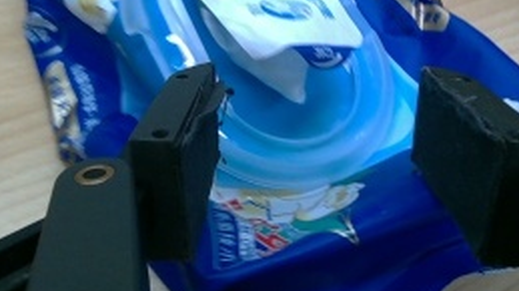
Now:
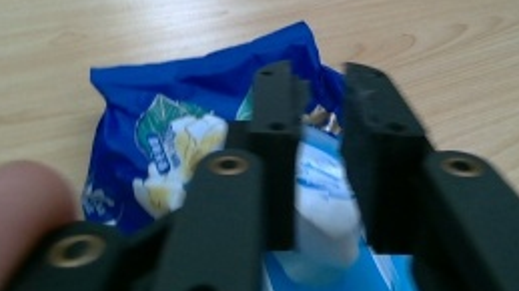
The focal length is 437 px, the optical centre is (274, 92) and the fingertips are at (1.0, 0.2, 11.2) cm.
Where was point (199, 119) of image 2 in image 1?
out of view
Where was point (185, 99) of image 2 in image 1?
out of view
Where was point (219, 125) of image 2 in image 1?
out of view
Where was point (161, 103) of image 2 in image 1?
out of view
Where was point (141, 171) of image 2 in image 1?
out of view
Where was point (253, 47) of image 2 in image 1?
out of view
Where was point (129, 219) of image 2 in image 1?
[76, 39]
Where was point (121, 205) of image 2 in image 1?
[63, 30]
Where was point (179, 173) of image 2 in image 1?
out of view
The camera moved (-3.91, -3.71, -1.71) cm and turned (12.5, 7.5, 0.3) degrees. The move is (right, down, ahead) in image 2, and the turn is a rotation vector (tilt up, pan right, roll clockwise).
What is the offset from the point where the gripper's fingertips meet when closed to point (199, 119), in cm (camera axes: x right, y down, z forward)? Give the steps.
Match in image 1: out of view, so can't triangulate
Depth by eye ≈ 18.0 cm
Right of the camera = (x − centre x) × depth / focal length = (199 − 274) × 18.0 / 437 = -3.1 cm
Down from the camera = (y − centre y) × depth / focal length = (119 − 92) × 18.0 / 437 = 1.1 cm
From the fingertips = (right, down, depth) − fingertips = (-3.1, 1.1, 18.0) − (1.0, 0.2, 11.2) = (-4.1, 0.9, 6.8) cm
Is that point where the fingertips would close? no
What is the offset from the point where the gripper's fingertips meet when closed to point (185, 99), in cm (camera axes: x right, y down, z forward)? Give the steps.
Match in image 1: out of view, so can't triangulate
Depth by eye ≈ 20.4 cm
Right of the camera = (x − centre x) × depth / focal length = (185 − 274) × 20.4 / 437 = -4.2 cm
Down from the camera = (y − centre y) × depth / focal length = (99 − 92) × 20.4 / 437 = 0.3 cm
From the fingertips = (right, down, depth) − fingertips = (-4.2, 0.3, 20.4) − (1.0, 0.2, 11.2) = (-5.2, 0.1, 9.2) cm
Is that point where the fingertips would close? no
